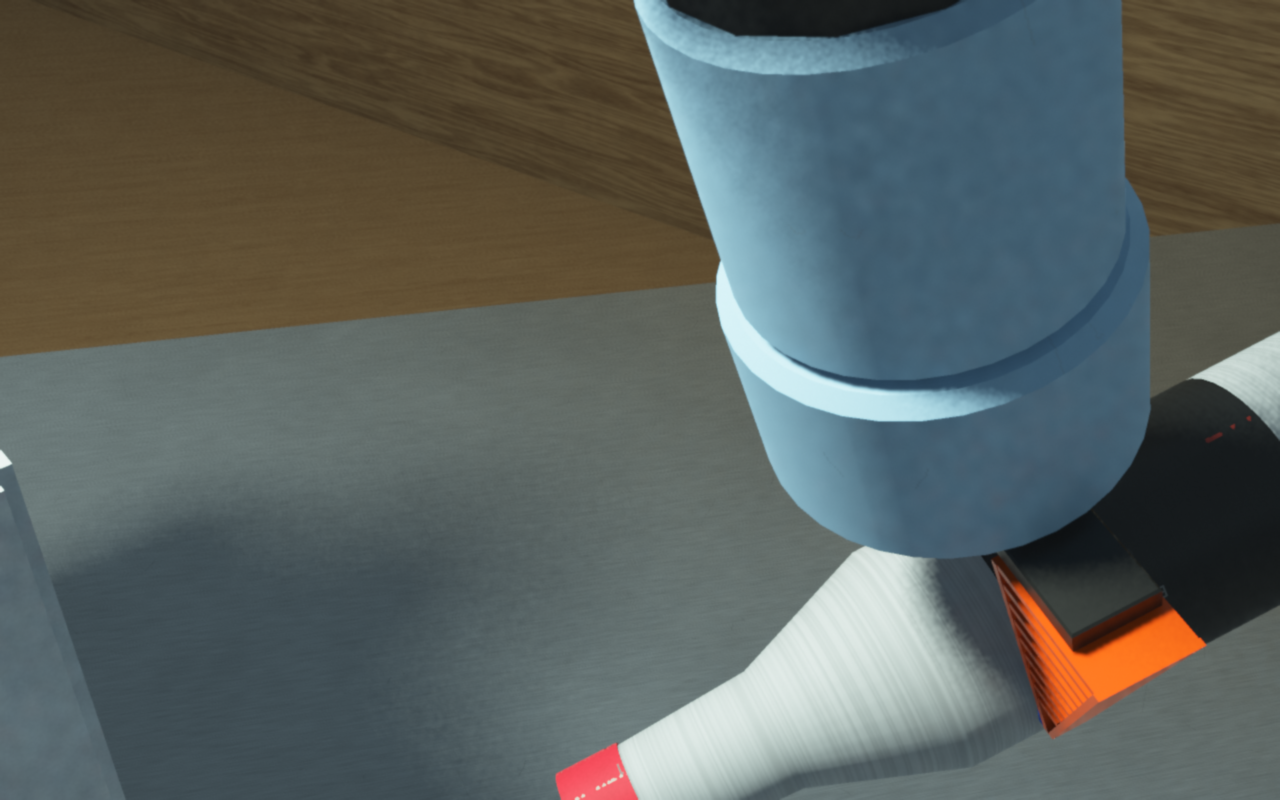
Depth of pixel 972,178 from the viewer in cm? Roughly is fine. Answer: about 18 centimeters
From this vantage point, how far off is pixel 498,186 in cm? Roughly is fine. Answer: about 293 centimeters
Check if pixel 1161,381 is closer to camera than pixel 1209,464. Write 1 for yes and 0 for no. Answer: 0
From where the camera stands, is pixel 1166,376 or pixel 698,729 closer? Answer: pixel 698,729
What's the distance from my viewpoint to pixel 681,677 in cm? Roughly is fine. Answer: about 60 centimeters
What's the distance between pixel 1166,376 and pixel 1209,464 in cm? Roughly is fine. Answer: about 53 centimeters
